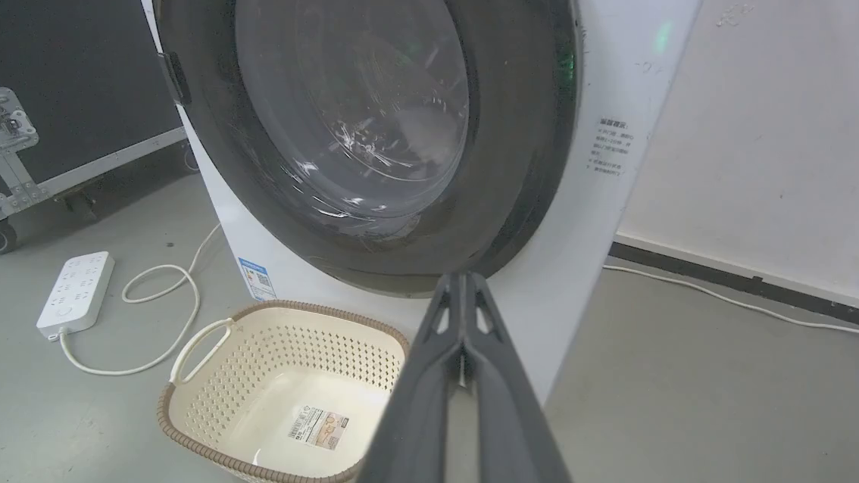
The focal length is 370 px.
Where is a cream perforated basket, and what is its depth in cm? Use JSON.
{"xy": [275, 407], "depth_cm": 60.5}
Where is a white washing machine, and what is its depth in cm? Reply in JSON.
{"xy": [420, 125], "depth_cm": 41.1}
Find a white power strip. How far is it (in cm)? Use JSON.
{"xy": [70, 314], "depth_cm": 71.1}
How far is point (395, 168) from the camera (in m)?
0.455
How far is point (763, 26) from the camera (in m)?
0.595
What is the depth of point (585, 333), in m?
0.766
